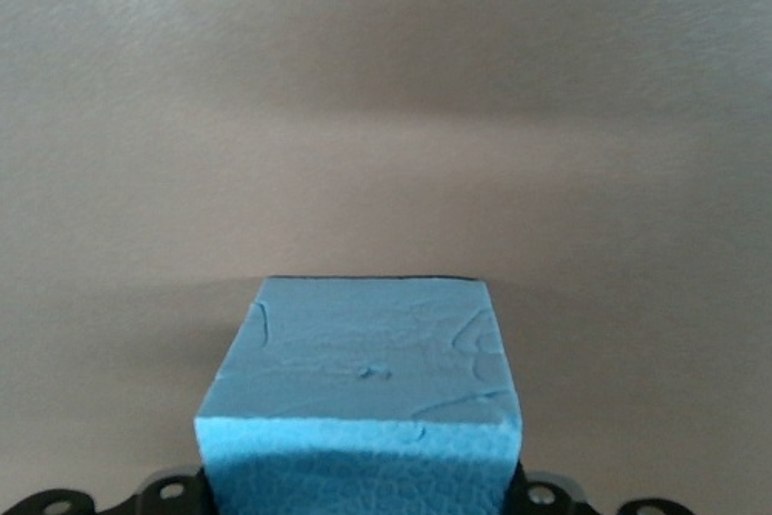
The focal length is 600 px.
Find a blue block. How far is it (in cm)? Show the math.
Position in the image: (359, 421)
Edge pixels: (199, 438), (520, 438)
Size in pixels = 520 - 199 = 321 px
True size ~ 6.0 cm
Depth = focal length * true size / size in pixels = 600 * 6.0 / 321 = 11.2 cm
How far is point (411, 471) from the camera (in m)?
0.115
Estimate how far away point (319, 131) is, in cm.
14.5
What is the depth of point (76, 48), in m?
0.137
